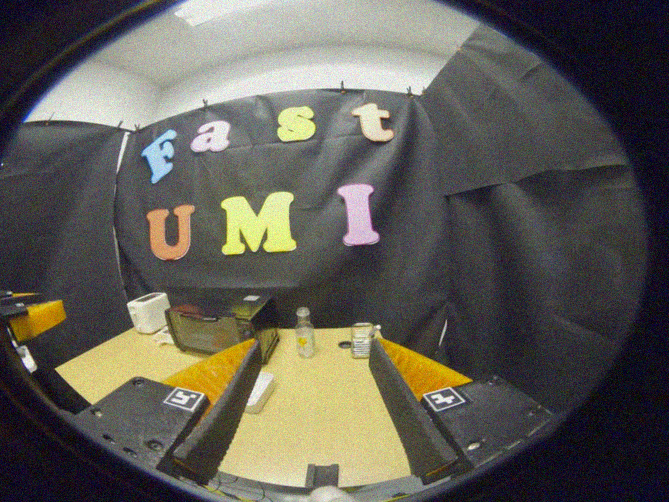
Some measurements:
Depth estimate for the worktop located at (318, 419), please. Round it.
~36 centimetres
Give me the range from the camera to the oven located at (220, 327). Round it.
~57 centimetres
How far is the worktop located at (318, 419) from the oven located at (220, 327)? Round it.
~41 centimetres
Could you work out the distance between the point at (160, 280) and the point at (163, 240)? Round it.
~27 centimetres
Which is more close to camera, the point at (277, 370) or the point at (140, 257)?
the point at (277, 370)
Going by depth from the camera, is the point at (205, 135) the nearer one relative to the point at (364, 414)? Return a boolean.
false
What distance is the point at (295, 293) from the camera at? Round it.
~98 centimetres
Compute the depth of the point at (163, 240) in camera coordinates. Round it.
~95 centimetres
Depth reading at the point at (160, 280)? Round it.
~96 centimetres
